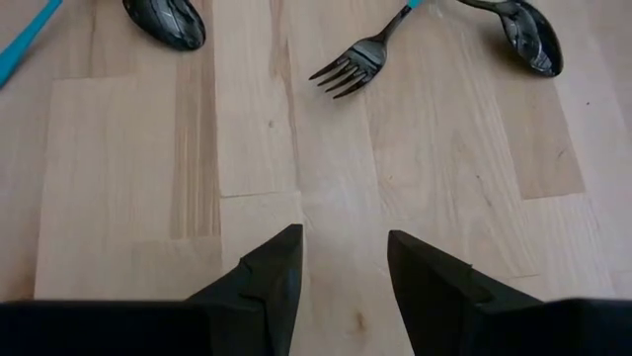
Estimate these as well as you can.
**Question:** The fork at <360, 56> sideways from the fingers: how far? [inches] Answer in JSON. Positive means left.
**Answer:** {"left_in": -0.6}

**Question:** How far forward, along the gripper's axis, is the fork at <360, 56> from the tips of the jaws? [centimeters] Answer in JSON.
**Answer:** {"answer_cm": 12.1}

